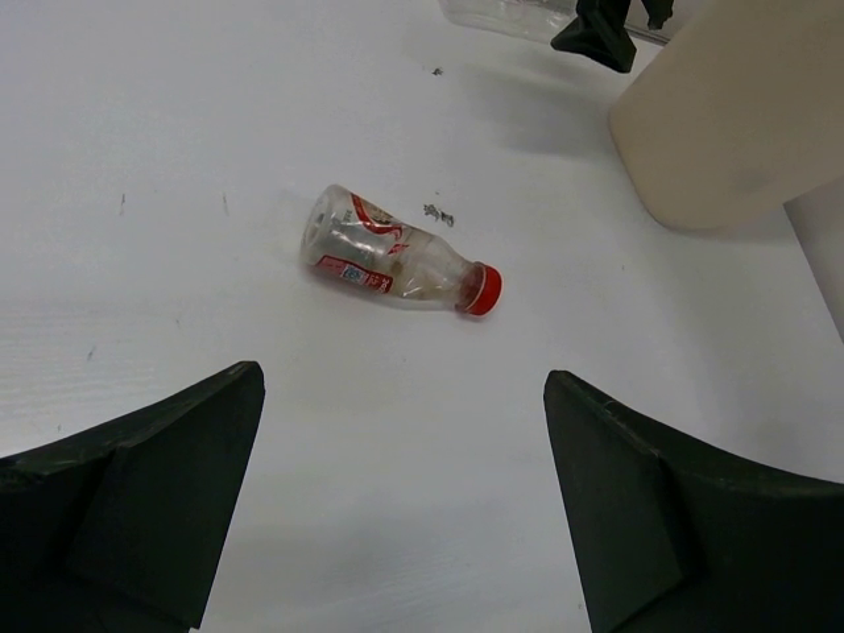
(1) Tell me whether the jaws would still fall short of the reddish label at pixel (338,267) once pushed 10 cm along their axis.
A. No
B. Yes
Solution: B. Yes
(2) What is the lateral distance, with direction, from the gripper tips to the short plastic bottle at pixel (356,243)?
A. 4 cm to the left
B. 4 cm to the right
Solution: A. 4 cm to the left
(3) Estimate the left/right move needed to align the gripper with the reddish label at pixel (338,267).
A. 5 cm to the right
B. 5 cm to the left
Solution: B. 5 cm to the left
